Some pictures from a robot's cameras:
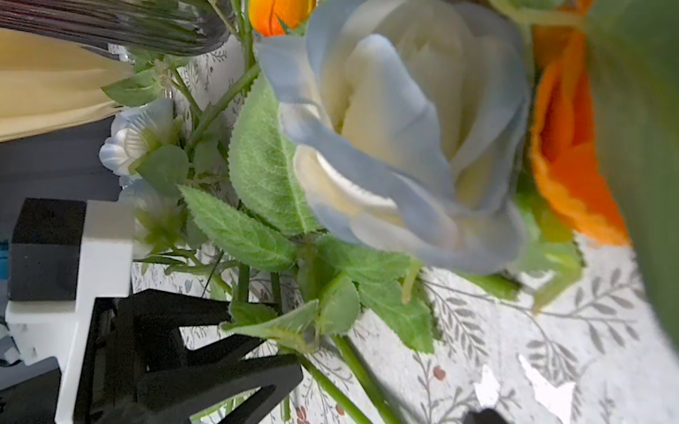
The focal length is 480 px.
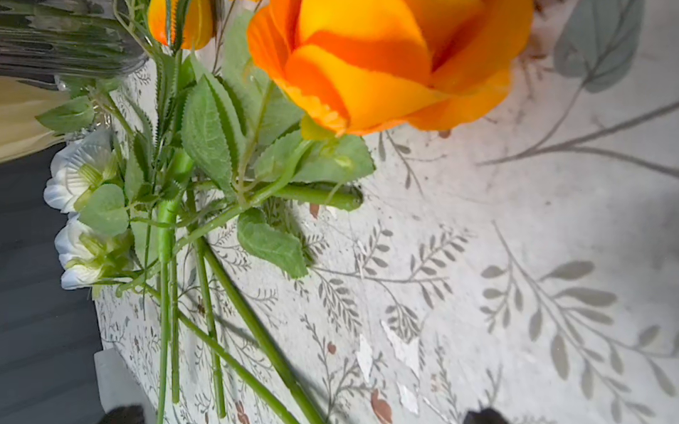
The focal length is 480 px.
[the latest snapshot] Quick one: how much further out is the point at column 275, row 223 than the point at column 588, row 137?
It's 126 mm farther away.

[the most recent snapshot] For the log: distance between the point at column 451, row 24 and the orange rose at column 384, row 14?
The distance is about 16 mm.

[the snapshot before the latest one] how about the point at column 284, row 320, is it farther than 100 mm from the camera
yes

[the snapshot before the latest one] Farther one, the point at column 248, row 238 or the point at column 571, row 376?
Looks like the point at column 248, row 238.

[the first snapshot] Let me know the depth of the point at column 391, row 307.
The point at column 391, row 307 sits about 211 mm away.

